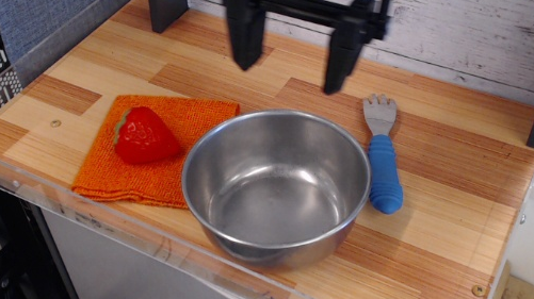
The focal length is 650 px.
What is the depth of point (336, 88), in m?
0.366
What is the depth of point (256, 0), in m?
0.364
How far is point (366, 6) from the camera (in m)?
0.339
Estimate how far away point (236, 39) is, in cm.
37.5
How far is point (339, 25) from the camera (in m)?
0.341
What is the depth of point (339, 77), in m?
0.360
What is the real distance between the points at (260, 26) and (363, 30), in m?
0.070
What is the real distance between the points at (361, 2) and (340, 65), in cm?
3.5
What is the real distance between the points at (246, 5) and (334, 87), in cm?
6.7
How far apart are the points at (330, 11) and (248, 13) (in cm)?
4.6
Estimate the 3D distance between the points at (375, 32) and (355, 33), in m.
0.013
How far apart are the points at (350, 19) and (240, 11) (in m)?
0.064
